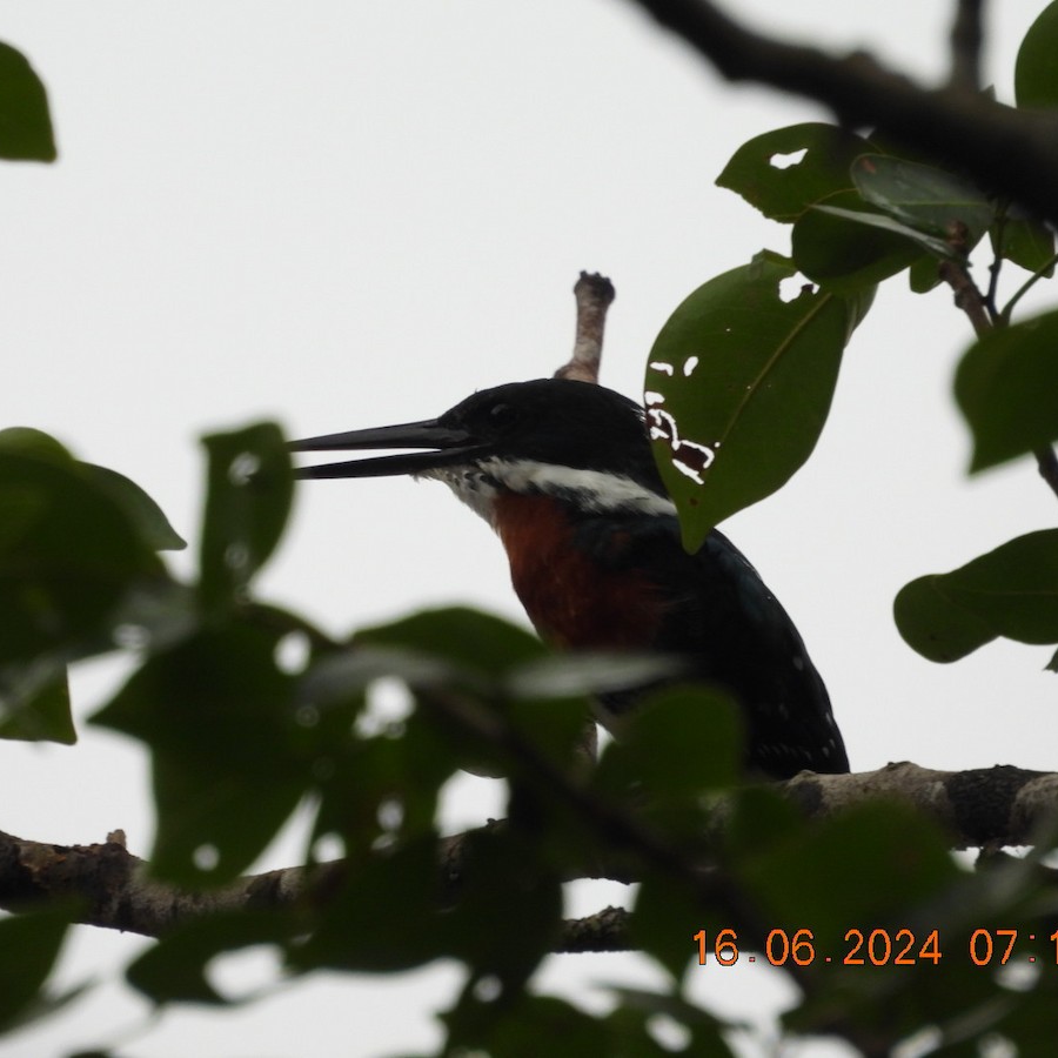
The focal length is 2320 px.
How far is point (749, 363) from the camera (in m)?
0.403
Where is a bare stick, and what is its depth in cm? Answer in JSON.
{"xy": [588, 326], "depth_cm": 59.1}
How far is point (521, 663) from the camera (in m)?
0.274
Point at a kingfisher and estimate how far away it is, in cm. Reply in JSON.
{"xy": [613, 551], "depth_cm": 56.9}
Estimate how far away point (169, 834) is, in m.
0.285
